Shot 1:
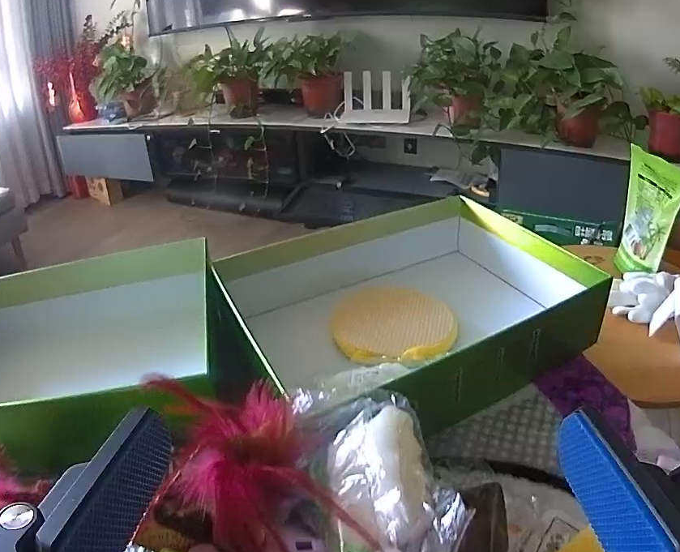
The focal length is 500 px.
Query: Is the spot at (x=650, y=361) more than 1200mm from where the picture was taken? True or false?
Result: false
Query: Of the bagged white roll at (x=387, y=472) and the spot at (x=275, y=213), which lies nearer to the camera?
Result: the bagged white roll at (x=387, y=472)
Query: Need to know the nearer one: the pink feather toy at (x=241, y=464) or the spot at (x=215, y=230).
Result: the pink feather toy at (x=241, y=464)
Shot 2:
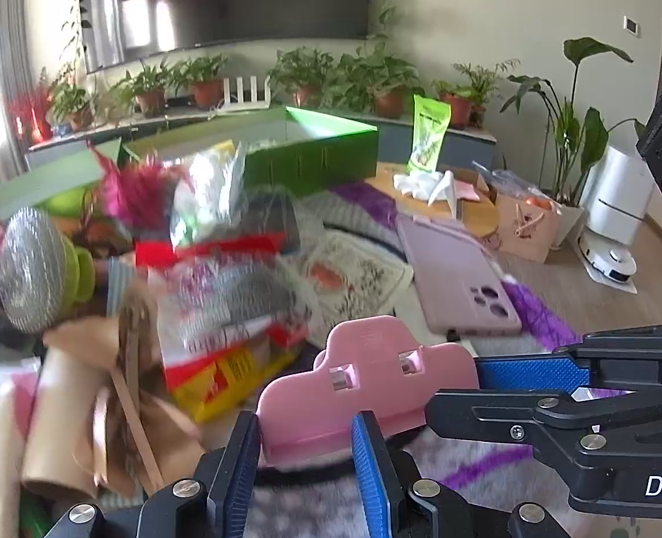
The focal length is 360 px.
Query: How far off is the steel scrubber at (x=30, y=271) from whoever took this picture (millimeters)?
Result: 154mm
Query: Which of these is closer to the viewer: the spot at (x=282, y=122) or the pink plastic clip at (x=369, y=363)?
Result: the pink plastic clip at (x=369, y=363)
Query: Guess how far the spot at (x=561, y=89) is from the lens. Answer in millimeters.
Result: 1261mm
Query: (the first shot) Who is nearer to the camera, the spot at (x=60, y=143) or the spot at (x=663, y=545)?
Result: the spot at (x=663, y=545)
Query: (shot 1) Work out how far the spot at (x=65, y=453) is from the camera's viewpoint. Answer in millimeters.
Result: 298mm
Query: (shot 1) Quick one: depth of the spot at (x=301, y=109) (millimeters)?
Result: 1768mm
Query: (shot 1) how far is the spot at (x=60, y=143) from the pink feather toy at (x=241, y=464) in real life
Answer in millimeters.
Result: 2520mm
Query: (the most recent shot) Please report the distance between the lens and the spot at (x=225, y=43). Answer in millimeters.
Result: 1477mm
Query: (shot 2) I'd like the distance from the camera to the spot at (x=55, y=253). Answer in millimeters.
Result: 157mm
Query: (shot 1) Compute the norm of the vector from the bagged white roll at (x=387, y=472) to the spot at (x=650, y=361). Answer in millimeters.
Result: 489mm
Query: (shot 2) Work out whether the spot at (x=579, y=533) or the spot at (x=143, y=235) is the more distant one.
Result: the spot at (x=143, y=235)
